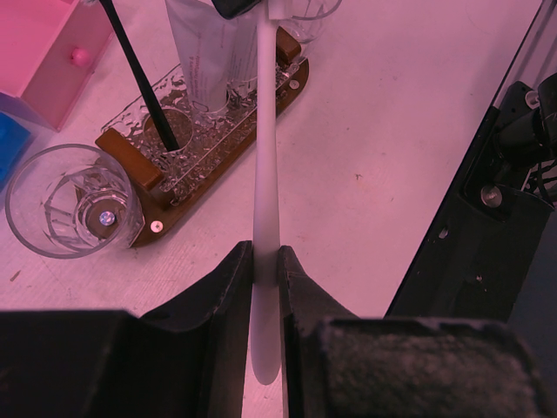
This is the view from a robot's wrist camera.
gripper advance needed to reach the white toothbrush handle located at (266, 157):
0.9 inches
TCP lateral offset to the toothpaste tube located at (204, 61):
left 1.9 inches
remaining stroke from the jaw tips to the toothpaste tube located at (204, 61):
5.8 inches
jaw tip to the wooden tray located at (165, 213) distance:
8.4 inches
